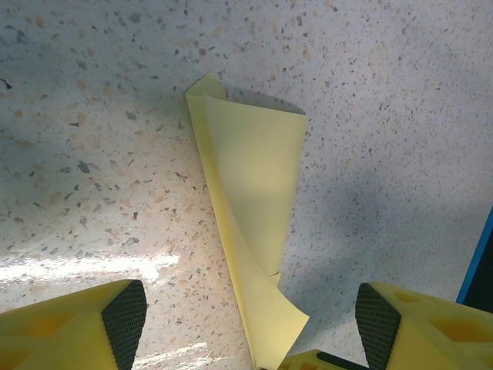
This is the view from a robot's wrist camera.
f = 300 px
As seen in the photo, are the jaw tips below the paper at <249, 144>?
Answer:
Yes.
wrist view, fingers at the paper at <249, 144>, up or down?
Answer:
Up.
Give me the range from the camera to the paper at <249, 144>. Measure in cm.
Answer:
15.3 centimeters.
